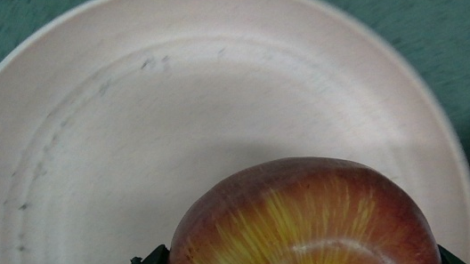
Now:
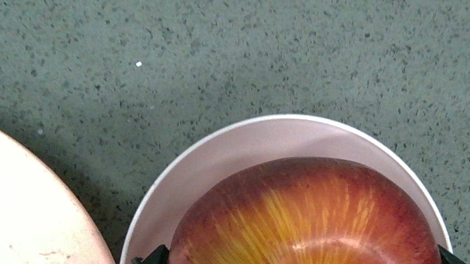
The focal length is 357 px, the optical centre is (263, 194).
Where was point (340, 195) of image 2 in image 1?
moved
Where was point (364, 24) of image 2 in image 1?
out of view
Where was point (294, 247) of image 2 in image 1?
moved
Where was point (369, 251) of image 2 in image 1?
moved
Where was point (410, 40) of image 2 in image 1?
out of view
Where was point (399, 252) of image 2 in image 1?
moved
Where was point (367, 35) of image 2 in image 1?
out of view
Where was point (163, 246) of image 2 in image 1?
on the gripper
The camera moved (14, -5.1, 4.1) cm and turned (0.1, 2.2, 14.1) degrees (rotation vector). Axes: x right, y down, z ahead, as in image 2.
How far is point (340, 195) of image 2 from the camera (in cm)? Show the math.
Match in image 1: it moved, so can't triangulate
Depth by eye ≈ 8.0 cm
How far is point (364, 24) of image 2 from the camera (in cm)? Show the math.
Match in image 1: out of view, so can't triangulate
Depth by eye ≈ 19.8 cm
